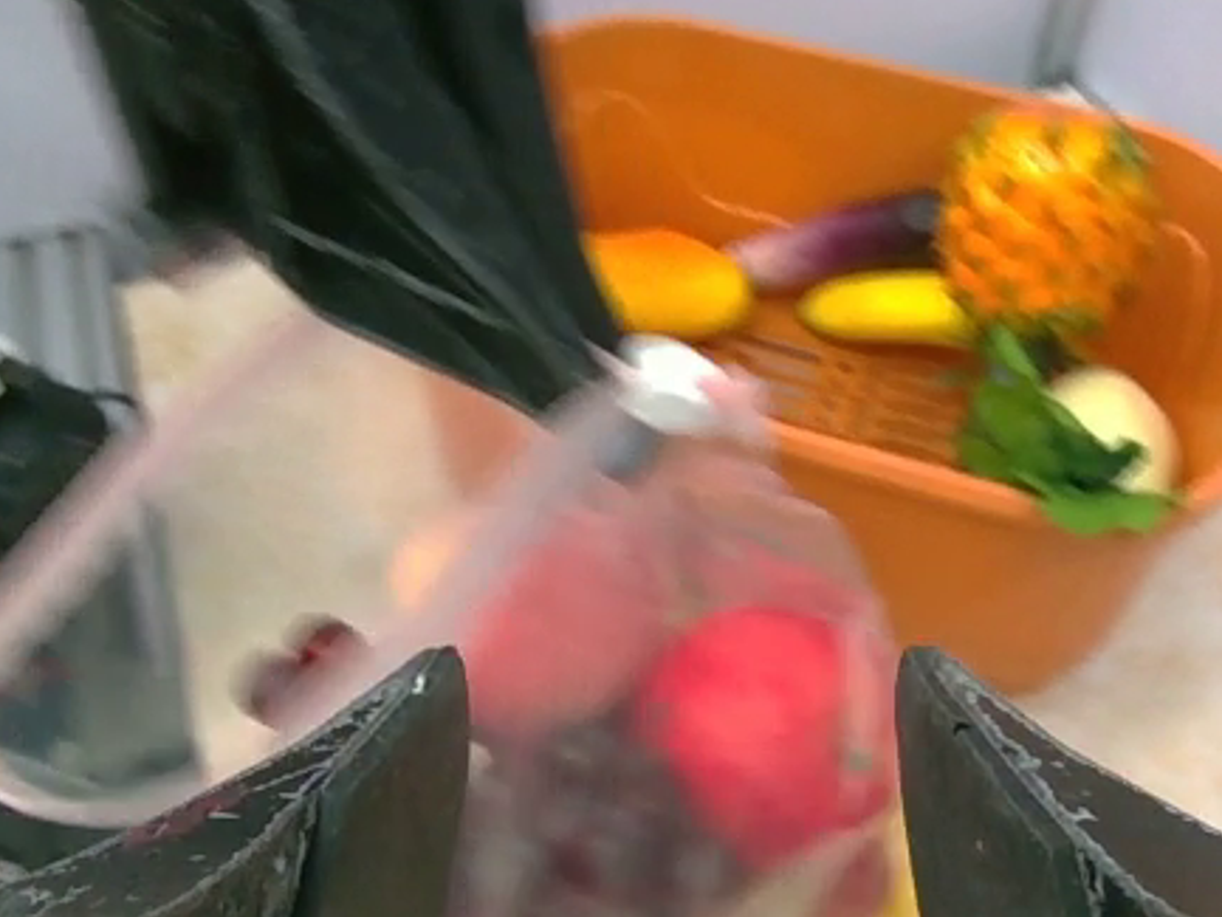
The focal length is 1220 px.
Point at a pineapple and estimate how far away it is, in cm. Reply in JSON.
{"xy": [1051, 210], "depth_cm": 52.9}
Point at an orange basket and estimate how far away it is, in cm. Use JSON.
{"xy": [735, 131], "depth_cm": 68.1}
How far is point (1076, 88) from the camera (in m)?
0.990
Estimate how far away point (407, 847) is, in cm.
11.5
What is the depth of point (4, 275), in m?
0.744
